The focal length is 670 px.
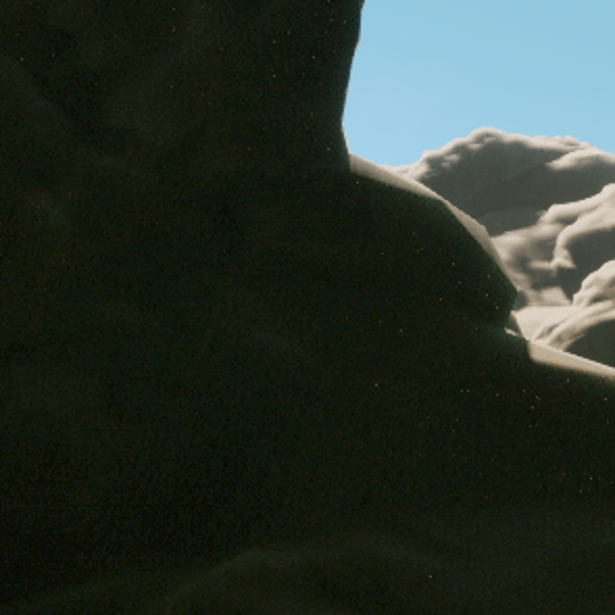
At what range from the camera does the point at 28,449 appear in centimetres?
334

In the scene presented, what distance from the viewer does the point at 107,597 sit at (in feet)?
12.9

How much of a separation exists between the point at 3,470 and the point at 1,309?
3.09 ft

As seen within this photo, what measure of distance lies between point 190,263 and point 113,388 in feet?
3.19

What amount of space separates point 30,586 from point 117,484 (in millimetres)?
648

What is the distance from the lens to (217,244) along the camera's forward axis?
4.61 m

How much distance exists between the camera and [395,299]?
4.44 meters

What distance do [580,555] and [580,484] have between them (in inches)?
23.4

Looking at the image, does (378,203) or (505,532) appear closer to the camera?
(505,532)

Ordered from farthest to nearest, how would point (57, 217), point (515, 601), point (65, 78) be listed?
point (65, 78) > point (515, 601) > point (57, 217)

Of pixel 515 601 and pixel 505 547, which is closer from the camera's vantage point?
pixel 505 547

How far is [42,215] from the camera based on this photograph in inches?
147

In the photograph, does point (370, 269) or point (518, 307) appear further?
point (518, 307)

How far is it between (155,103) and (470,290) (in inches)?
105

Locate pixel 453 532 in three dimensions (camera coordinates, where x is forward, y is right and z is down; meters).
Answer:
(3.81, 0.74, 1.13)

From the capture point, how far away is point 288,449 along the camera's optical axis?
3.73 m

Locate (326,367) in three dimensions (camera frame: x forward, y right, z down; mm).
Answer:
(3876, 91, 309)

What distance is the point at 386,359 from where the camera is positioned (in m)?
4.10

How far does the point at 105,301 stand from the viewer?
3875 millimetres

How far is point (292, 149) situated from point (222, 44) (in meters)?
0.91

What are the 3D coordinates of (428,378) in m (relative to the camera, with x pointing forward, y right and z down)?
(3.96, 0.67, 0.37)

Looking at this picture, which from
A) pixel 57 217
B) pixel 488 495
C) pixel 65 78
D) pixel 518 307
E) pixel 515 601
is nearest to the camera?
pixel 488 495

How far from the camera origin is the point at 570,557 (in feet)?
12.7
